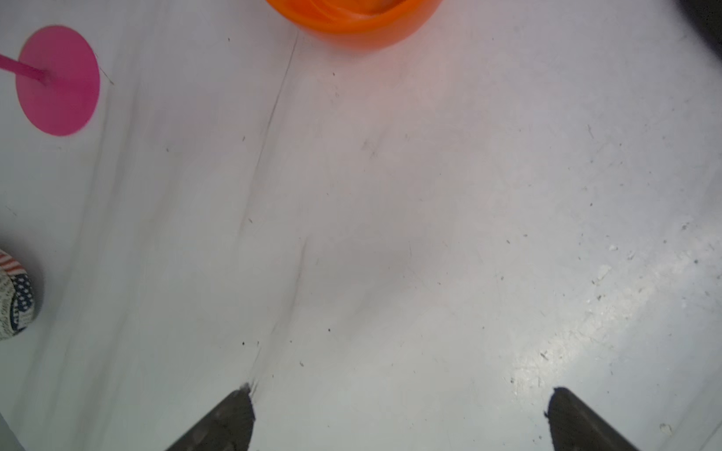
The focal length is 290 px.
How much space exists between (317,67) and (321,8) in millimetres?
30

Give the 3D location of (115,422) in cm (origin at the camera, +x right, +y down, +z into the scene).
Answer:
(-18.8, 14.3, 24.5)

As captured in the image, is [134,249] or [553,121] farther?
[134,249]

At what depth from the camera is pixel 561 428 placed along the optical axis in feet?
0.252

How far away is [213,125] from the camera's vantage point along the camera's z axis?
0.214 metres

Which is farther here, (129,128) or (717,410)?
(129,128)

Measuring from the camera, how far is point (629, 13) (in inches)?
5.85

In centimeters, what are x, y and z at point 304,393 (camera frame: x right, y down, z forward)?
(-3.8, 10.9, 20.6)

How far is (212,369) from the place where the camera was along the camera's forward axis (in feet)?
0.730

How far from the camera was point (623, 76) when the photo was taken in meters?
0.150

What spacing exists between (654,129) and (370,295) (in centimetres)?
18.4

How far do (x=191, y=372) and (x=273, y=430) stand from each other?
2.85 inches

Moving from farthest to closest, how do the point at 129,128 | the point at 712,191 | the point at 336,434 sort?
the point at 129,128 → the point at 336,434 → the point at 712,191

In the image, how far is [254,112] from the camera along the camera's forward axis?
206 millimetres

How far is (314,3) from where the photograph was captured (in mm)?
170

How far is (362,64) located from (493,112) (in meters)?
0.085

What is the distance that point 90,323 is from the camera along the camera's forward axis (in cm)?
24.7

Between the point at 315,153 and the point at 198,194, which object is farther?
the point at 198,194

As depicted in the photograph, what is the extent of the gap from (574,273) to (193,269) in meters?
0.250

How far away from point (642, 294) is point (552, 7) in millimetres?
160

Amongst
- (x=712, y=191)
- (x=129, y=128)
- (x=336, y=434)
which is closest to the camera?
(x=712, y=191)

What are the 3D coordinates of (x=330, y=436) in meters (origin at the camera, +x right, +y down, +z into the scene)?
(-0.020, 0.136, 0.202)

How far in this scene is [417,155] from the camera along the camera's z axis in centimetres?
18.0
